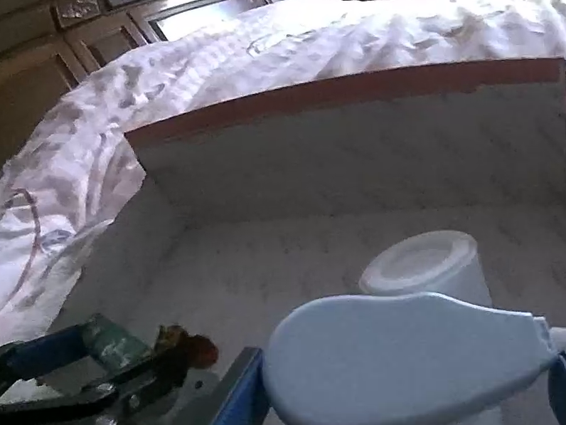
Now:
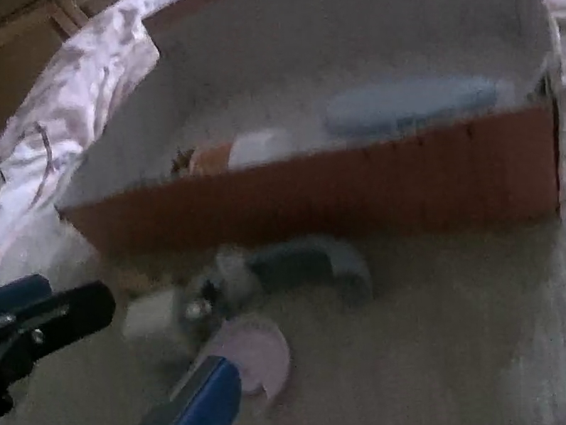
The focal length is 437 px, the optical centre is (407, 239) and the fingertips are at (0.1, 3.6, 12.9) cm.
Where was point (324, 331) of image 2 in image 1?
out of view
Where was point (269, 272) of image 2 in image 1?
out of view
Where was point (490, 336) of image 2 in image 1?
out of view
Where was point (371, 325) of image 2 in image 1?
out of view
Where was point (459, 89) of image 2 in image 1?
[493, 350]
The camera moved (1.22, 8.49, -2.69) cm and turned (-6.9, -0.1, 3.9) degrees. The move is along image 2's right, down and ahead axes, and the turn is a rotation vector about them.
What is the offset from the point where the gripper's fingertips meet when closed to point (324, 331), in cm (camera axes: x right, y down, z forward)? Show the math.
Match in image 1: out of view, so can't triangulate
Depth by eye ≈ 15.9 cm
Right of the camera = (x - centre x) × depth / focal length = (324 - 407) × 15.9 / 437 = -3.0 cm
Down from the camera = (y - centre y) × depth / focal length = (331 - 239) × 15.9 / 437 = 3.3 cm
From the fingertips = (right, down, depth) - fingertips = (-3.0, 3.3, 15.9) - (0.1, 3.6, 12.9) = (-3.1, -0.3, 3.0) cm
Between the fingers? no
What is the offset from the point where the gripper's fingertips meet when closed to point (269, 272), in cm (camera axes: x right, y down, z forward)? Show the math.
Match in image 1: out of view, so can't triangulate
Depth by eye ≈ 16.7 cm
Right of the camera ≈ -5.5 cm
Down from the camera ≈ 1.3 cm
From the fingertips = (right, down, depth) - fingertips = (-5.5, 1.3, 16.7) - (0.1, 3.6, 12.9) = (-5.6, -2.3, 3.8) cm
Between the fingers? no
